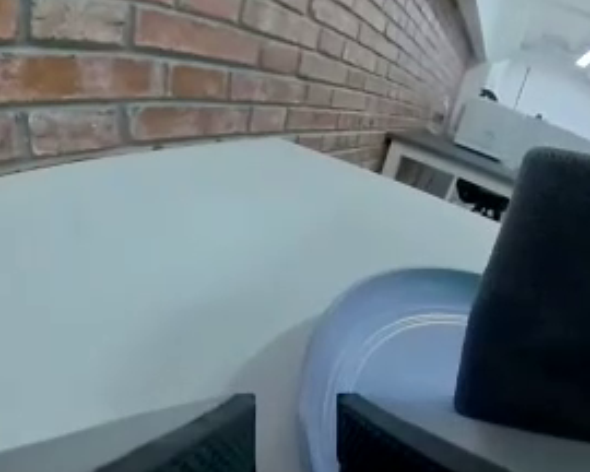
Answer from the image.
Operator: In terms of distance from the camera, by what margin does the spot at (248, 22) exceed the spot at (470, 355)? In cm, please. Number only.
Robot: 33.4
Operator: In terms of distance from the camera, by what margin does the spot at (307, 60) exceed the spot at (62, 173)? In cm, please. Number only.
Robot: 32.3
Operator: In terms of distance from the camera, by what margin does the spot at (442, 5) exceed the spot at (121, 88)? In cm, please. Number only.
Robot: 87.9
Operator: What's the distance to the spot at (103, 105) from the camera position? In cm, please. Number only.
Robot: 34.2
